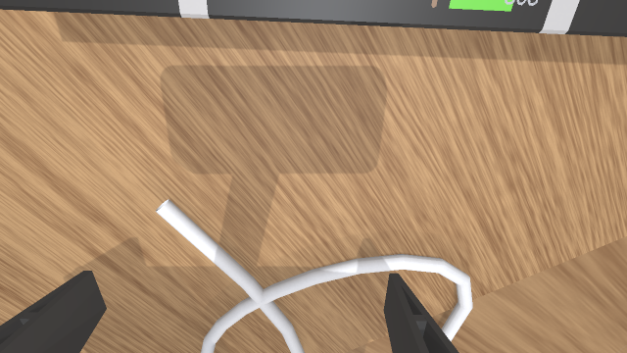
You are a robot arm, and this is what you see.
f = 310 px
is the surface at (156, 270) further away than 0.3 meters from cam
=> No.
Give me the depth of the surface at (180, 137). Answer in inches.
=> 4.5 inches.
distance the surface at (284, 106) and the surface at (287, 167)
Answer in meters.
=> 0.024 meters.
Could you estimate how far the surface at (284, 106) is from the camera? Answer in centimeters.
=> 11.0 centimeters.
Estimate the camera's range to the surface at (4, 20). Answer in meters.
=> 0.096 meters.
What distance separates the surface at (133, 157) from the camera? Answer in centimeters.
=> 11.8 centimeters.
